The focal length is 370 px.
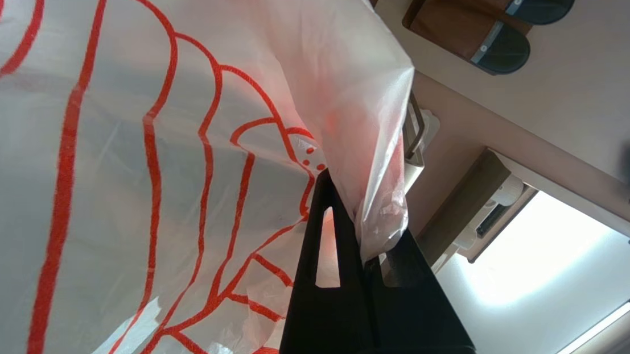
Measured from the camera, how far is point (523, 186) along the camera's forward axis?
89.9cm

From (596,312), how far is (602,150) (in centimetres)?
52.7

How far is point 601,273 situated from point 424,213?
51.5cm

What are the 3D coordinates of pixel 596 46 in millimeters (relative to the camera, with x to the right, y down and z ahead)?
(594, -275, 805)

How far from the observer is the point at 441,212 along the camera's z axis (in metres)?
1.036

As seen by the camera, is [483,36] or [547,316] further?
[547,316]

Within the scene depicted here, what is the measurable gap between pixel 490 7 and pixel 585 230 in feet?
2.119

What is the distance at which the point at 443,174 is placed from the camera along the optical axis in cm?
100.3

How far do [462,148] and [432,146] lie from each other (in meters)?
0.076

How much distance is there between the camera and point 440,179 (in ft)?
3.316

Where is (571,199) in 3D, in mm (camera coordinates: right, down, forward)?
(649, 58, 950)

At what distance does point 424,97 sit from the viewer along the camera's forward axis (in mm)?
923

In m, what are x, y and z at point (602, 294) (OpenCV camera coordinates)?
(0.825, 0.337, 1.064)

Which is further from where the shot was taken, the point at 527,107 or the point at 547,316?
the point at 547,316

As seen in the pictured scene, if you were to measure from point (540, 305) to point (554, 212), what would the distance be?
1.107 ft

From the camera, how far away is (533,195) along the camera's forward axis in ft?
3.194

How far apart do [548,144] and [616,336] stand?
2.059 ft

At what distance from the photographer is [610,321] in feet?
3.454

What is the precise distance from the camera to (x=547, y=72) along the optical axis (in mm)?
846

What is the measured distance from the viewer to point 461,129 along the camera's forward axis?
3.092ft
